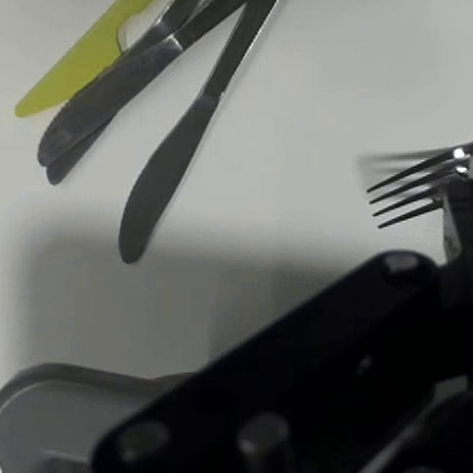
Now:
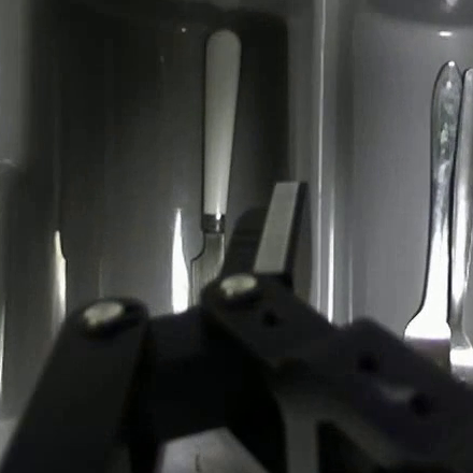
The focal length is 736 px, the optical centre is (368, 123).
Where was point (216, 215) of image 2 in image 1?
out of view
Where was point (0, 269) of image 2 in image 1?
out of view
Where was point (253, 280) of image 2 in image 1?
on the gripper
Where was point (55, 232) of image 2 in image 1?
out of view
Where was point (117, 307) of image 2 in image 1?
on the gripper
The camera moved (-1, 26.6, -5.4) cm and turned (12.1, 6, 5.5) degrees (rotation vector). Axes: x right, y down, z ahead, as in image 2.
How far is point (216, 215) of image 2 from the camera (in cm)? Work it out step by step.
In image 1: out of view, so can't triangulate
Depth by eye ≈ 37.8 cm
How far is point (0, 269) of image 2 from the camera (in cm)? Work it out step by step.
In image 1: out of view, so can't triangulate
Depth by eye ≈ 28.1 cm
